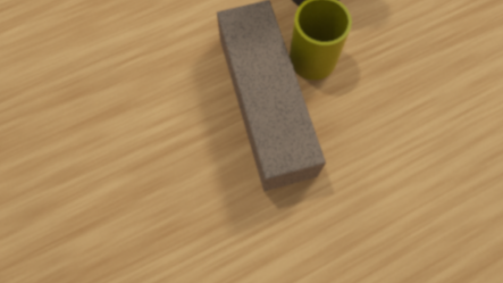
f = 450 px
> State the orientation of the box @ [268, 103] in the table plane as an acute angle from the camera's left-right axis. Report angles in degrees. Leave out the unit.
75
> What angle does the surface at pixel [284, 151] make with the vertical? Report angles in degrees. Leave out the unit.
90
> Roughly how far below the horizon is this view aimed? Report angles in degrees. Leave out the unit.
72
